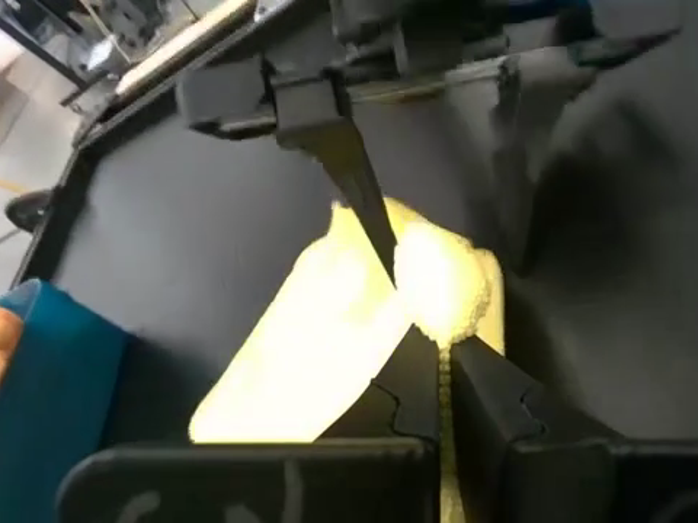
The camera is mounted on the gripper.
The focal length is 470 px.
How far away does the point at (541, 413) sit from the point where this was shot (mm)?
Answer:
62 mm
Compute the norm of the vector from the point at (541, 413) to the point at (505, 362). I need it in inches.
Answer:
0.7 in
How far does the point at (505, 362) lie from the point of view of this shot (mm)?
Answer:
80 mm
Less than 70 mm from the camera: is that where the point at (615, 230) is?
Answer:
No
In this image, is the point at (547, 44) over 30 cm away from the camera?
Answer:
No
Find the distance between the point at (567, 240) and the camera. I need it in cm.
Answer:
18.7 cm
